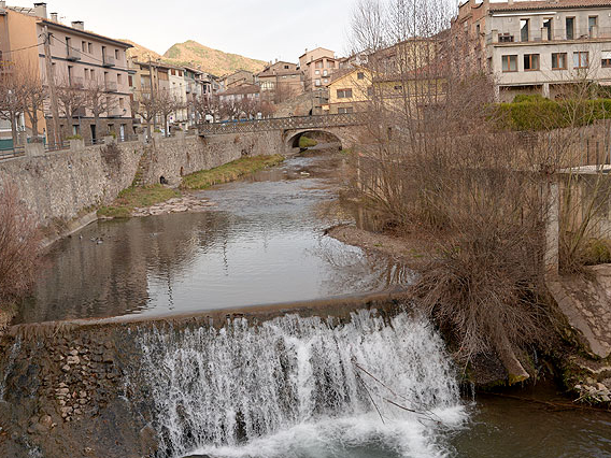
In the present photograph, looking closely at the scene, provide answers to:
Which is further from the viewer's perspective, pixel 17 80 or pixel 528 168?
pixel 17 80

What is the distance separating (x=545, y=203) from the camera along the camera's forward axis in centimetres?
1508

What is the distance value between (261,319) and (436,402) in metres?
4.14

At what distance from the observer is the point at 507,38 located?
41348 mm

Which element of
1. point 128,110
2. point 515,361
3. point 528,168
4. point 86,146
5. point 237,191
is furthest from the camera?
point 128,110

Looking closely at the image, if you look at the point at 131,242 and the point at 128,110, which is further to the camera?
the point at 128,110

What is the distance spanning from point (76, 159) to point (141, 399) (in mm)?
19010

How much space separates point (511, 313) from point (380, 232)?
10.1 meters

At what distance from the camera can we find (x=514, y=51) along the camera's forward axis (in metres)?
41.0

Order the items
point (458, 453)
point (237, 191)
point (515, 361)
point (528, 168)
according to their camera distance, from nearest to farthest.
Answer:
point (458, 453)
point (515, 361)
point (528, 168)
point (237, 191)

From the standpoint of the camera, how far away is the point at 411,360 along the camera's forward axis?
13.5 meters

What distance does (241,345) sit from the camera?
12951 millimetres

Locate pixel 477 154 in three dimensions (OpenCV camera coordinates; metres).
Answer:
(5.01, -2.19, 17.72)

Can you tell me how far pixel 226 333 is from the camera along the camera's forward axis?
42.6 feet

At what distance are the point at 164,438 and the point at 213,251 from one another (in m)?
10.6

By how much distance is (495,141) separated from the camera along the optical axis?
1753 centimetres

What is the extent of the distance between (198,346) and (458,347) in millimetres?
5812

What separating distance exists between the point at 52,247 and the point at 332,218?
11625 millimetres

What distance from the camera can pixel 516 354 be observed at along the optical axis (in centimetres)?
1352

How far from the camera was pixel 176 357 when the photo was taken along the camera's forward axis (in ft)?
41.2

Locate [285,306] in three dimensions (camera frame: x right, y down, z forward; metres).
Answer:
(-0.46, 1.78, 13.72)

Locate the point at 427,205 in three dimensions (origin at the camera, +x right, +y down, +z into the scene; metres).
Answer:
(4.24, -0.81, 21.06)

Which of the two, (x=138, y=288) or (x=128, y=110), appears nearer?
(x=138, y=288)
